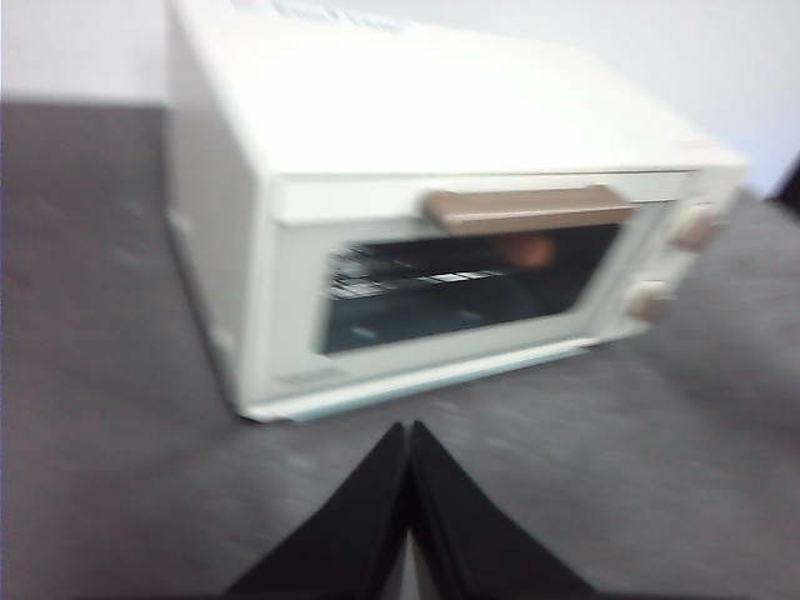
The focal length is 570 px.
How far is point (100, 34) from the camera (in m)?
0.590
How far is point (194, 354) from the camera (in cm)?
41.4
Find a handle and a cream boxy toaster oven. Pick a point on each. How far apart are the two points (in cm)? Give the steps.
Handle: at (473, 213), depth ≈ 28.3 cm
Cream boxy toaster oven: at (415, 206), depth ≈ 29.2 cm
Gap across the image ≈ 2.9 cm
Depth gap = 29.2 - 28.3 = 0.9 cm
Total distance = √(gap across the image² + depth gap²) = √(2.9² + 0.9²) = 3.0 cm
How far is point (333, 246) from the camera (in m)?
0.288
